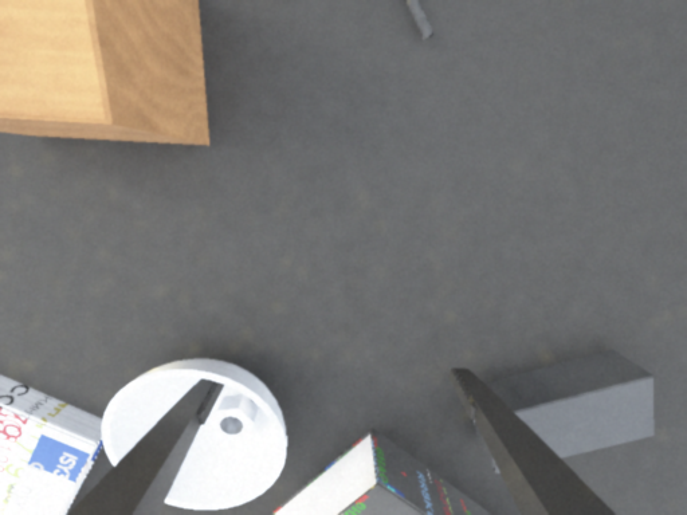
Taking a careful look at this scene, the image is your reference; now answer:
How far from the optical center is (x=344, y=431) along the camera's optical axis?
161mm

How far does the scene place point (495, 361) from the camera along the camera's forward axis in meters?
0.149

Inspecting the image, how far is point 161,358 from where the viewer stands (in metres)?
0.146

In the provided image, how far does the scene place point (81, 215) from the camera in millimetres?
125

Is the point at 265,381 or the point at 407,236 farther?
the point at 265,381

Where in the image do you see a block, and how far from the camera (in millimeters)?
(581,403), 131 millimeters

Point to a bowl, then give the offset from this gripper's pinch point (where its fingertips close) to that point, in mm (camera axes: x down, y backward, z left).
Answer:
[209,456], offset (51, -15, 70)

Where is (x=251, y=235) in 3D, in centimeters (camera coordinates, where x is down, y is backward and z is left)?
(-1.0, -12.8, 4.2)

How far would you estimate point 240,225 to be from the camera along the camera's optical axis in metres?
0.127

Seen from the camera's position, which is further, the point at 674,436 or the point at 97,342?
the point at 674,436

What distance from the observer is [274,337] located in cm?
14.3

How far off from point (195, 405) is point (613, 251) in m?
0.199

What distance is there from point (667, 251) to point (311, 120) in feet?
0.573

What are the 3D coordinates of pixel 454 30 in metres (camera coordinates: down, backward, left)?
(-0.086, -0.107, -0.042)

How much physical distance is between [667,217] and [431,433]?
0.158 metres

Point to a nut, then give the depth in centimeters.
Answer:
[232,424], 14.8 centimeters

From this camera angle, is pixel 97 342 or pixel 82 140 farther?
pixel 97 342

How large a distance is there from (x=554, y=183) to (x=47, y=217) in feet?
0.734

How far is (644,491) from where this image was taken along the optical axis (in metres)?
0.178

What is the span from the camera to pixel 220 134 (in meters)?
0.116
